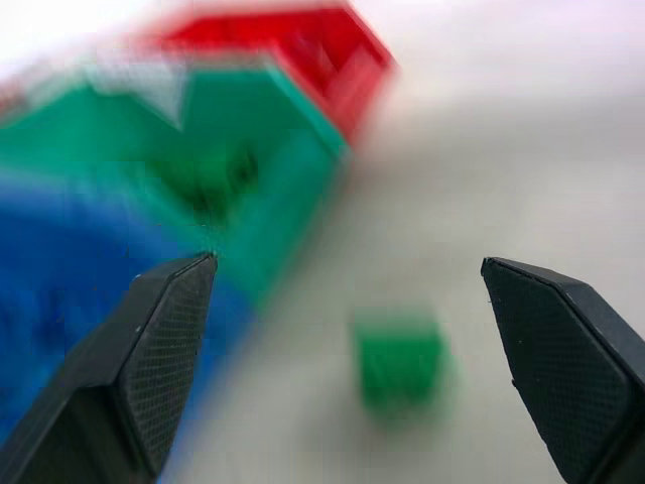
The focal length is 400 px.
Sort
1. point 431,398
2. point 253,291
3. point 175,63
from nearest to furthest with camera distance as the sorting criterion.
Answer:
point 431,398 → point 253,291 → point 175,63

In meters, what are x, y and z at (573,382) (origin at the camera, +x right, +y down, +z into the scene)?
(0.043, 0.024, 0.067)

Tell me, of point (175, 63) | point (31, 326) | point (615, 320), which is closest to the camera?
point (615, 320)

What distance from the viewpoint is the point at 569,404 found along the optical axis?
0.221ft

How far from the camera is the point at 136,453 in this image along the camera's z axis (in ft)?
0.202

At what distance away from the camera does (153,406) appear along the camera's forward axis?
64 mm

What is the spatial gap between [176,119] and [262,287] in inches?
6.22

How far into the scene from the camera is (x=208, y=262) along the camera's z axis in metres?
0.094

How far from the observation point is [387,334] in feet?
0.457

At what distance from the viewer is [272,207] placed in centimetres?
19.8

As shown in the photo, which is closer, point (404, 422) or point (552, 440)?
point (552, 440)

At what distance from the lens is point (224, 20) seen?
356 millimetres

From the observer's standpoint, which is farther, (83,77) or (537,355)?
(83,77)

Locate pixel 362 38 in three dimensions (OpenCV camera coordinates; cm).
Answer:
(3.2, -16.4, 31.5)

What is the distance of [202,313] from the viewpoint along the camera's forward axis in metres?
0.090

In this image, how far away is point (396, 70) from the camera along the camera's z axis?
15.57 inches

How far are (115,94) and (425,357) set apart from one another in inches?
10.29

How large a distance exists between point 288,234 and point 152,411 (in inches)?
5.49

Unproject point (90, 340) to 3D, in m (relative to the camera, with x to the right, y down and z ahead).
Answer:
(-0.036, 0.015, 0.061)

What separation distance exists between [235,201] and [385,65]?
0.576 ft

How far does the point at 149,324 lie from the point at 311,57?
32.1 cm

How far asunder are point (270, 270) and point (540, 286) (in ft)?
0.413

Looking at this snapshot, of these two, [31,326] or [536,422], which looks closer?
[536,422]
